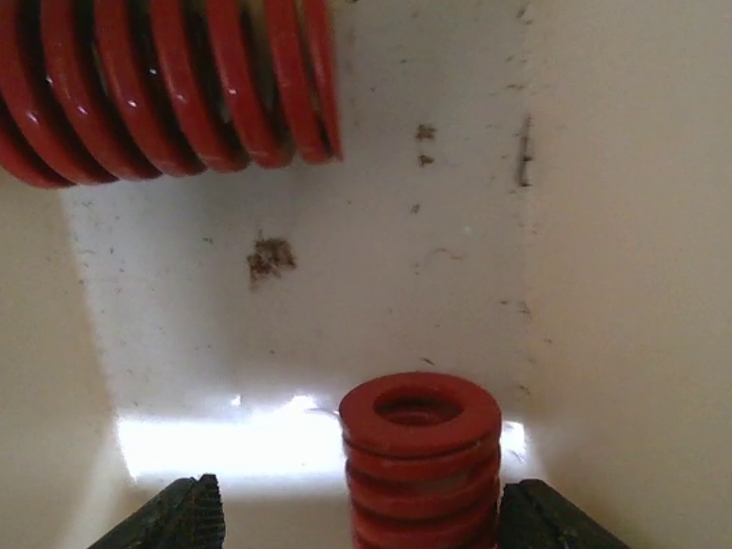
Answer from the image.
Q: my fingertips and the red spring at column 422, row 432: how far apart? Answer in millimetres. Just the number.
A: 19
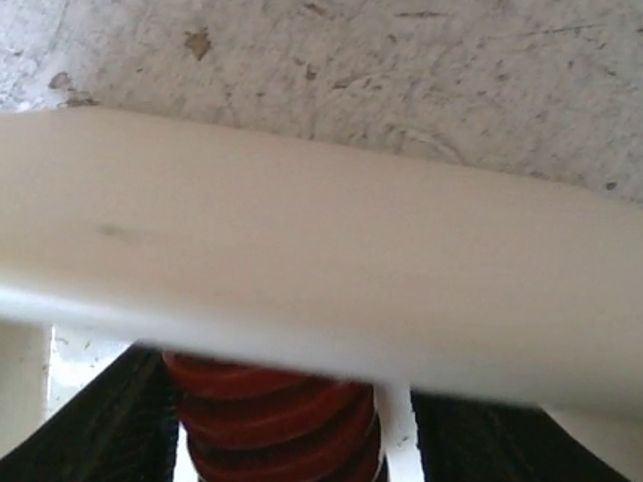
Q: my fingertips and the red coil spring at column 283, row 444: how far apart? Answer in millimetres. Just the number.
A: 14
